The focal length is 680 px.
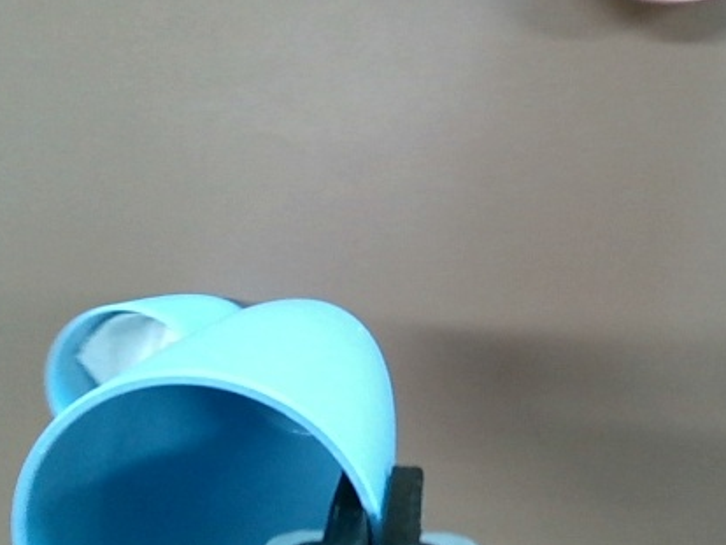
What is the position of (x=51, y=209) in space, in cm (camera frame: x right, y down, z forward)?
(-19.3, -4.0, 44.2)

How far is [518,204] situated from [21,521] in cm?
30.7

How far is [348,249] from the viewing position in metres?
0.41

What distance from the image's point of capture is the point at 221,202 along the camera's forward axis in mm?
420

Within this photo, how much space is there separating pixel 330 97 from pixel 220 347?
282 mm

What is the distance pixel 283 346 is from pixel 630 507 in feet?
1.07

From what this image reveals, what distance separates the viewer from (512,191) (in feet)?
1.27

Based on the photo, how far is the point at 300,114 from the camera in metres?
0.41

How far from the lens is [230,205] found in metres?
0.42

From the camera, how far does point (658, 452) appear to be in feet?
1.27

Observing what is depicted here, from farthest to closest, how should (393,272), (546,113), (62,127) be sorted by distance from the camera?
1. (62,127)
2. (393,272)
3. (546,113)

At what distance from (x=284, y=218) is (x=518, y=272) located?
0.14m

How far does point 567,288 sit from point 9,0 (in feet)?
1.25

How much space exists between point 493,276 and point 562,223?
0.05 meters

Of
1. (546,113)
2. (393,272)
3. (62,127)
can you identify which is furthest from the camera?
(62,127)

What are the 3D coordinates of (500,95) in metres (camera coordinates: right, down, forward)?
(0.079, -0.101, 0.381)

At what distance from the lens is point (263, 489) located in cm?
21.4

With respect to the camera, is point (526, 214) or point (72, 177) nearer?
point (526, 214)

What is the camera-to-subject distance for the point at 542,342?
0.39 meters

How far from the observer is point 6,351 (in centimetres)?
46.0

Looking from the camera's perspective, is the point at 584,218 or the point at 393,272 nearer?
the point at 584,218

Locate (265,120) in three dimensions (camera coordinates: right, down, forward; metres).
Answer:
(-0.057, -0.091, 0.410)

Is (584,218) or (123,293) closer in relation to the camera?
(584,218)
